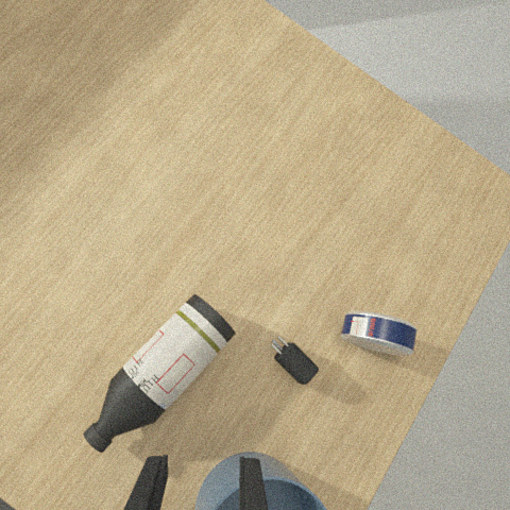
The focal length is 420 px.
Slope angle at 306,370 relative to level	0 deg
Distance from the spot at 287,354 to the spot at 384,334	113mm
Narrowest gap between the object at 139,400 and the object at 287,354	47mm
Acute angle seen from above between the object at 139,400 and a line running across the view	48 deg
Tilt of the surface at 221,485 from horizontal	89 deg
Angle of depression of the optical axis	74 deg
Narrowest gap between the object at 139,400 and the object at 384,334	132mm
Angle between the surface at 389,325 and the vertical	79 deg
